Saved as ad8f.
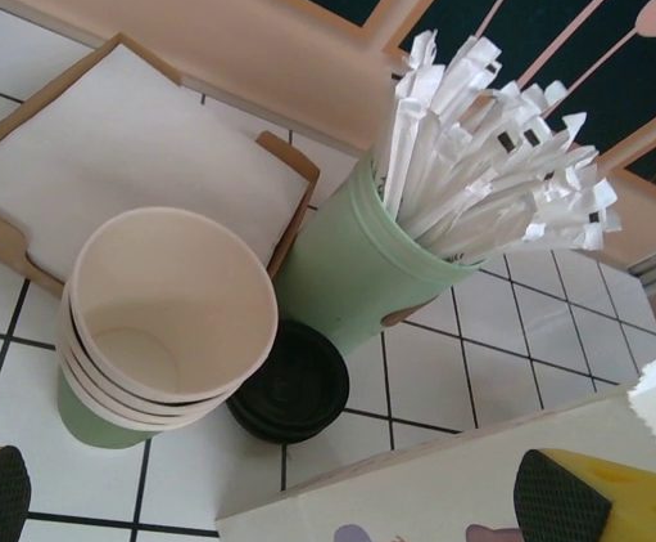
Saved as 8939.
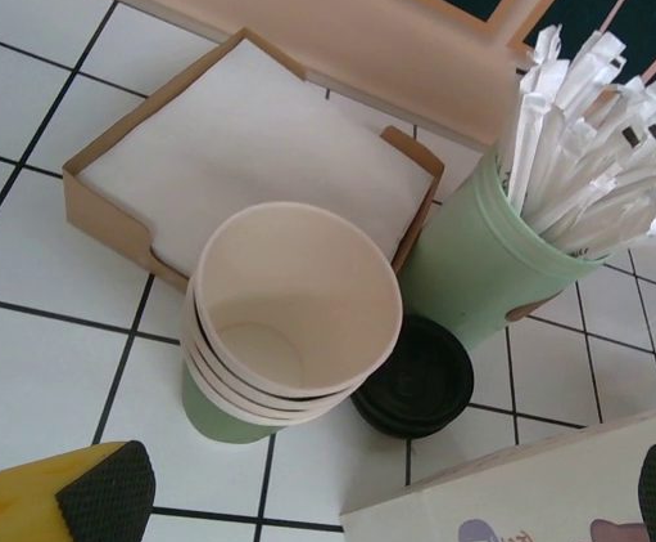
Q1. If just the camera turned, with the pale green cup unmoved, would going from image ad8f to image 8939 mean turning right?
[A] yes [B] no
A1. B

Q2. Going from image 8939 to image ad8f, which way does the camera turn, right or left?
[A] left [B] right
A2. B

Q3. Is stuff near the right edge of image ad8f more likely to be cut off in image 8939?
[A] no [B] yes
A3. B

